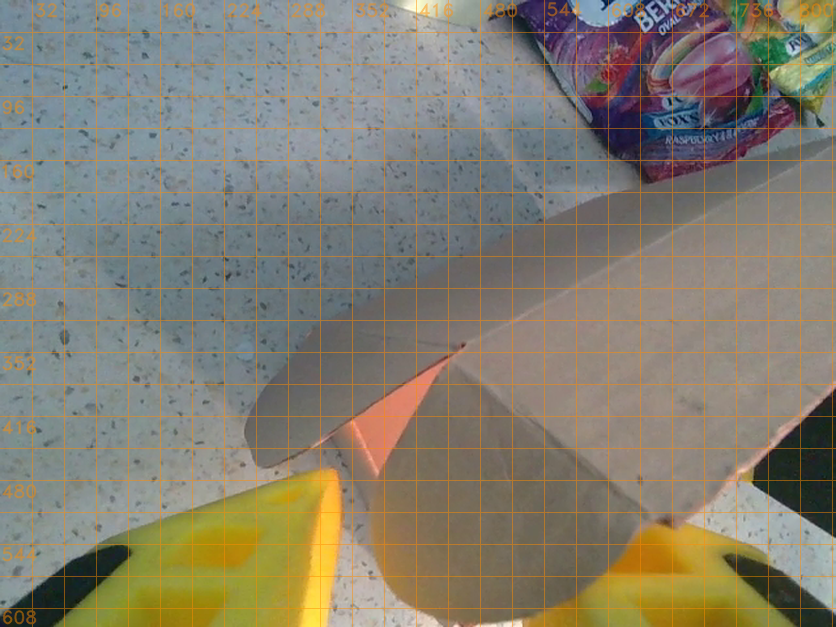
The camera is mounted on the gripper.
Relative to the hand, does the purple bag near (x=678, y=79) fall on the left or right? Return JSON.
{"estimate": "right"}
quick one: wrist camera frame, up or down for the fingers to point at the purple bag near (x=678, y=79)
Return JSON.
{"estimate": "up"}
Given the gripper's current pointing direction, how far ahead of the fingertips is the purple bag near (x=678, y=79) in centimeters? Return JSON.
{"estimate_cm": 24.7}
